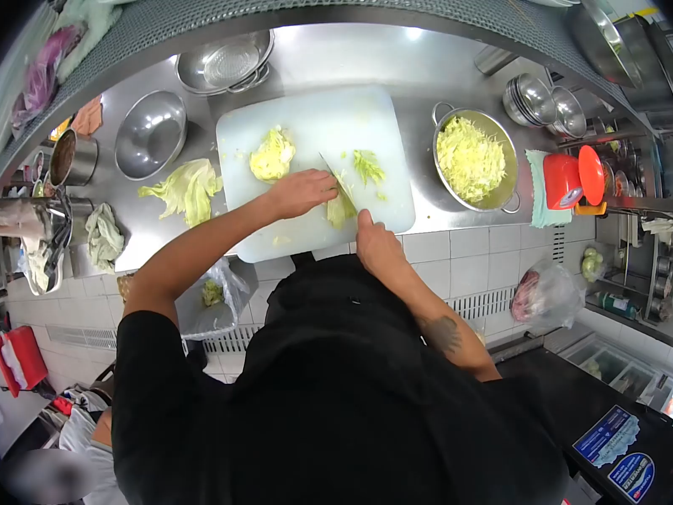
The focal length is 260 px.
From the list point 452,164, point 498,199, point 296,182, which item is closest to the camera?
point 296,182

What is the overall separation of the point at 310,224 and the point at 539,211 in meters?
0.656

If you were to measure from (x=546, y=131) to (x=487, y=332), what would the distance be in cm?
144.7

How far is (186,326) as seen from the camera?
0.987 meters

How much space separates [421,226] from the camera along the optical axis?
0.576 meters

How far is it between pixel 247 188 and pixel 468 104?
61.8 cm

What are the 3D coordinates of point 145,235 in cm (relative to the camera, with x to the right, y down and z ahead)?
(-48.9, -4.6, 53.4)

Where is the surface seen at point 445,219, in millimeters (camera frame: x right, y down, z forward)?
(262, -81, 585)

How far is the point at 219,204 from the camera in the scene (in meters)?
0.534

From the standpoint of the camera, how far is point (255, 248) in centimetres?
52.6

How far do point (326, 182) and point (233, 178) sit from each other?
0.673 feet

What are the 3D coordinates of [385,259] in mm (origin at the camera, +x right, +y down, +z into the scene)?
(79, 12, 417)

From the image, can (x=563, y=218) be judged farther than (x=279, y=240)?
Yes

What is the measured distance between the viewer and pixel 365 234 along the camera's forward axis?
0.446m

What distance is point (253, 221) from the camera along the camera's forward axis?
16.07 inches

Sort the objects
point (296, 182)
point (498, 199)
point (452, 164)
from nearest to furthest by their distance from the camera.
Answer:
point (296, 182) < point (452, 164) < point (498, 199)

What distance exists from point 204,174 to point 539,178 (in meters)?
0.900

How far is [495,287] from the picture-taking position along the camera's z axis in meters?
1.547

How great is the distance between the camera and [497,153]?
486 millimetres

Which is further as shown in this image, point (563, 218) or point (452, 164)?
point (563, 218)

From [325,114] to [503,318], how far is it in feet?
5.964

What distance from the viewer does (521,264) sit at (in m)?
1.511
